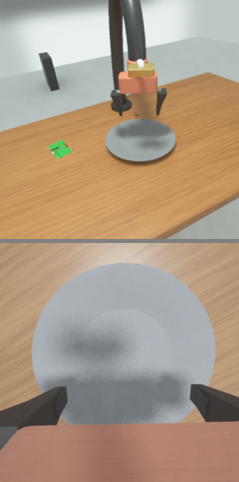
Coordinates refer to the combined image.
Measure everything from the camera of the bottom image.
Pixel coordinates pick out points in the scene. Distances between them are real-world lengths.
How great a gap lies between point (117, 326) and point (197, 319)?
0.314ft

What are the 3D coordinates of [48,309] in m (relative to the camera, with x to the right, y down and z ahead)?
(-0.080, -0.060, 0.223)

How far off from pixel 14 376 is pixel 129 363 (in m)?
0.16

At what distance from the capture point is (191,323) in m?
0.24

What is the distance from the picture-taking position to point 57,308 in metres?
0.23

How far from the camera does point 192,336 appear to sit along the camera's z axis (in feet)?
0.80

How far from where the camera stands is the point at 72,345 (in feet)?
0.82

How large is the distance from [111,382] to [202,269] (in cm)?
18.1

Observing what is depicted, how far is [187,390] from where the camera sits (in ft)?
0.86

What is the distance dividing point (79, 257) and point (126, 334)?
0.341ft

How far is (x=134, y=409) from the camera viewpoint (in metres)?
0.28

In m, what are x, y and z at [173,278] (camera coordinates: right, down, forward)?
(0.061, -0.093, 0.217)

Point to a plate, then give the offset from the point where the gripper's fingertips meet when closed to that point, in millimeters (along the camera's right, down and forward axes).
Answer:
(124, 346), offset (-2, -46, 90)

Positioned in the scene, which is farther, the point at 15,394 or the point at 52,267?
the point at 15,394

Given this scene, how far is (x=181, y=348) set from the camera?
0.831 feet

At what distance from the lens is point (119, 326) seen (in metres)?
0.25
